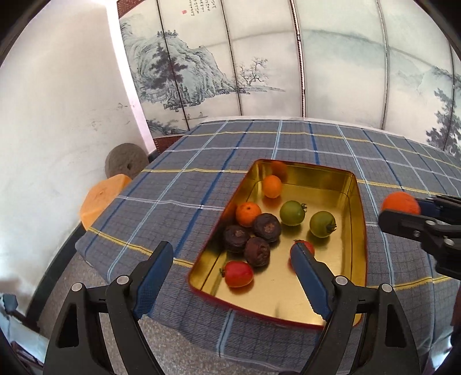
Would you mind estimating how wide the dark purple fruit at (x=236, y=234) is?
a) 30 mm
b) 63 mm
a)
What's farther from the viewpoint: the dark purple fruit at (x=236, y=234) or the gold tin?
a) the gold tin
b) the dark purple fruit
b)
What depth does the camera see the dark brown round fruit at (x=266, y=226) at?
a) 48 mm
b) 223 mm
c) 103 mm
b)
